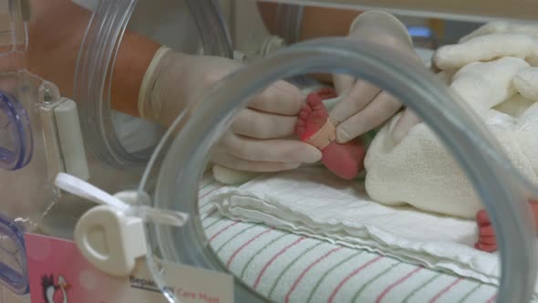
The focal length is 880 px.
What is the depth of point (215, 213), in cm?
81.5
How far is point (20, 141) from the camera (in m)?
0.79
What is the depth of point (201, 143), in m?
0.66
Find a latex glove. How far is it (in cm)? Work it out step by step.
Location: (250, 124)
Endpoints: (148, 69), (319, 159)
Size in the image = √((319 − 148)² + (159 − 69)²) = 193 px
Actual size ≈ 17.5 cm
Depth = focal length × actual size / size in the image = 880 × 17.5 / 193 = 79.8 cm
